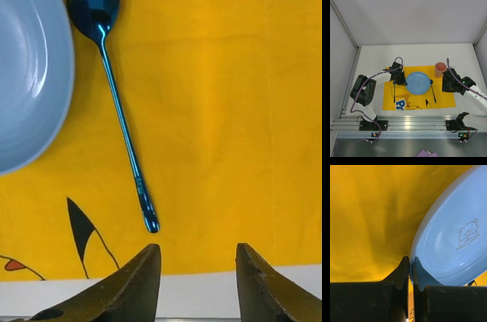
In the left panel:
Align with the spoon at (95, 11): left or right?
Left
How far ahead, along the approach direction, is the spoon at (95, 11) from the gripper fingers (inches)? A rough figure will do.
7 in
